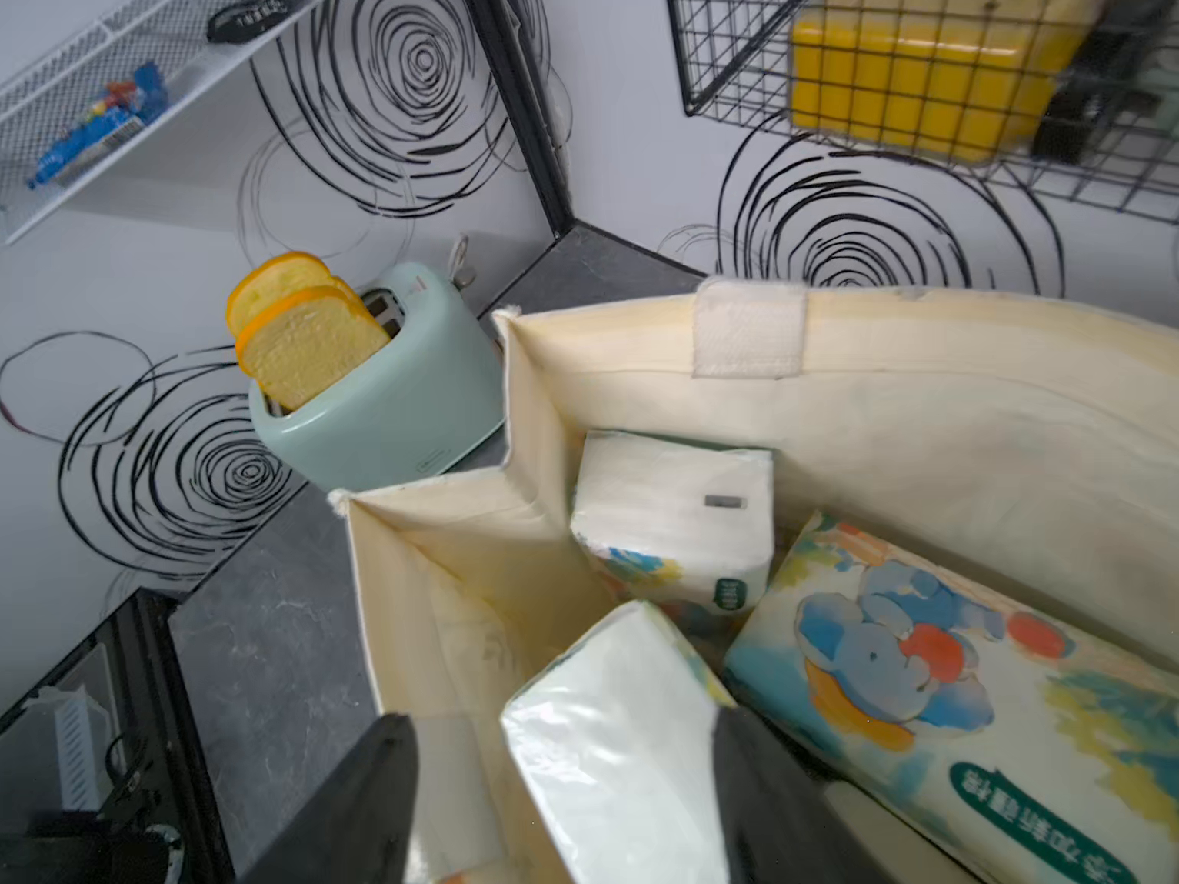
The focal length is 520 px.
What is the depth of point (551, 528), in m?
0.231
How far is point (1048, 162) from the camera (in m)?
0.172
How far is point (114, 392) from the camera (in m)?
0.538
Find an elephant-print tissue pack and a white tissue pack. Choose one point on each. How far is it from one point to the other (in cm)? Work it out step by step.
Elephant-print tissue pack: pixel (1010, 729), depth ~ 18.2 cm
White tissue pack: pixel (672, 505), depth ~ 22.8 cm
Difference in the image plane ~ 13.0 cm
Depth difference = 22.8 - 18.2 = 4.6 cm
Distance = sqrt(difference in the image plane**2 + depth difference**2) = sqrt(13.0**2 + 4.6**2) = 13.8 cm
